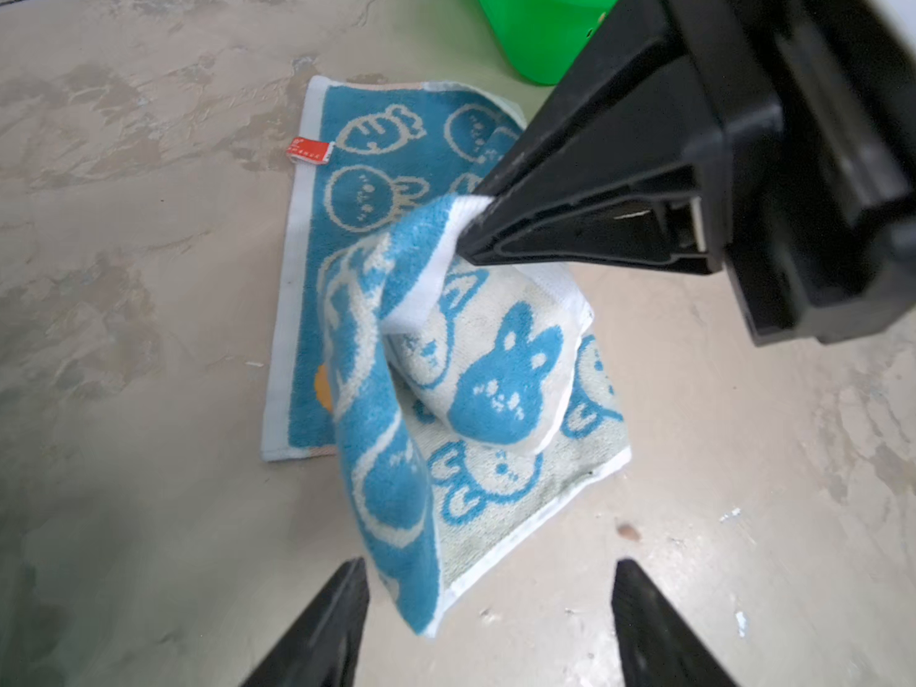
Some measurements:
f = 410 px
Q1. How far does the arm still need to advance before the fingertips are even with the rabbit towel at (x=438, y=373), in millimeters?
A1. 82

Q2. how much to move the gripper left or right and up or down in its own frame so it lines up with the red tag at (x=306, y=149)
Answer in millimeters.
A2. 123 to the left; 48 up

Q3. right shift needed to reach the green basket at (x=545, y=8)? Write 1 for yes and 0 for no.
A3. 1

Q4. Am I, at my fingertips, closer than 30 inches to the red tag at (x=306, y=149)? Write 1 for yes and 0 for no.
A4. 1

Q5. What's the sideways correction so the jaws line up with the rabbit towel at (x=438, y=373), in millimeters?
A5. 21 to the left

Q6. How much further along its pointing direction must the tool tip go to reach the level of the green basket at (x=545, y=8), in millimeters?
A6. 272

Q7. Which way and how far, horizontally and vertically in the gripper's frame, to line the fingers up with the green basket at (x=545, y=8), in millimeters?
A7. 41 to the right; 129 up

